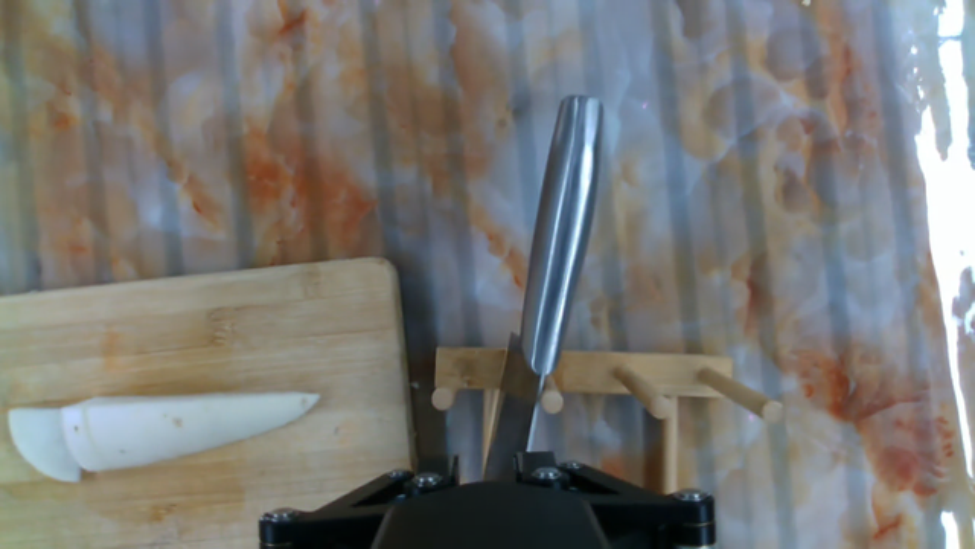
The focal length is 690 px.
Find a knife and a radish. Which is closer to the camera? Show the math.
Knife: at (564, 221), depth ≈ 28.2 cm
Radish: at (110, 433), depth ≈ 33.8 cm
Compare the depths: 28.2 < 33.8
Answer: knife
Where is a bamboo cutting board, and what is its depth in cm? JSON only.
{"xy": [282, 328], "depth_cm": 36.5}
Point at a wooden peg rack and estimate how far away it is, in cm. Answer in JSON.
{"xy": [600, 375], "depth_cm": 36.6}
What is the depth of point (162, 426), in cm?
34.1
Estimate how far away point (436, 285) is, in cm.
38.1
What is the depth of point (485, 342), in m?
0.381
